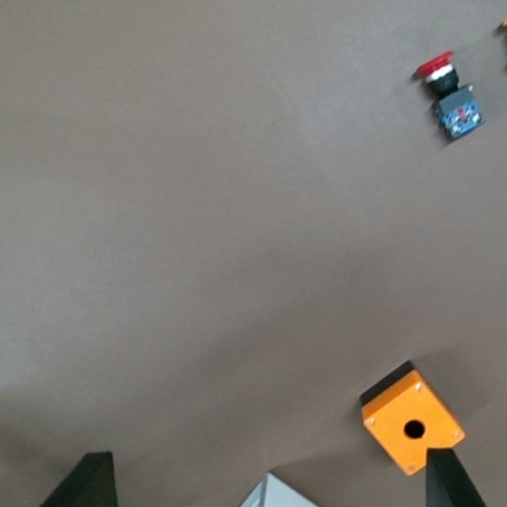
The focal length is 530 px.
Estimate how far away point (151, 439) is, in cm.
61.2
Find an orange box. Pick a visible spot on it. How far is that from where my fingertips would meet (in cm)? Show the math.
Where the fingertips would meet: at (270, 459), depth ≈ 16.4 cm
Orange box: at (406, 416), depth ≈ 52.9 cm
Forward = object depth − fingertip depth = 52.9 − 16.4 = 36.5 cm
Right of the fingertips ≈ 11.2 cm
Down from the fingertips ≈ 8.9 cm
Straight-line distance = √(forward² + right² + down²) = √(36.5² + 11.2² + 8.9²) = 39.2 cm
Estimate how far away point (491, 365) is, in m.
0.580
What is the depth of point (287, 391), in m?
0.594
